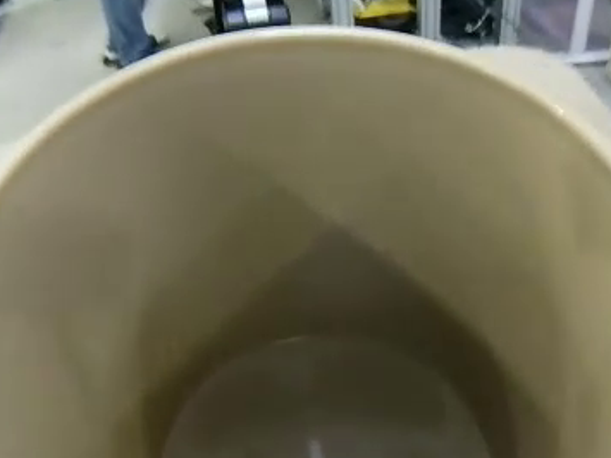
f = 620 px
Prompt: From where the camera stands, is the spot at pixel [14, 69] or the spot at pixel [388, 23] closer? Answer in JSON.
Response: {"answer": "spot at pixel [388, 23]"}

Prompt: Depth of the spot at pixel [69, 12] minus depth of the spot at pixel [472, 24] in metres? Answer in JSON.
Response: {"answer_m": 1.04}

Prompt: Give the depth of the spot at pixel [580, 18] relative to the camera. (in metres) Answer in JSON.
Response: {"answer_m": 2.05}

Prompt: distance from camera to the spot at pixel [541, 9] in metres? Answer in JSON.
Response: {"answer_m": 2.45}

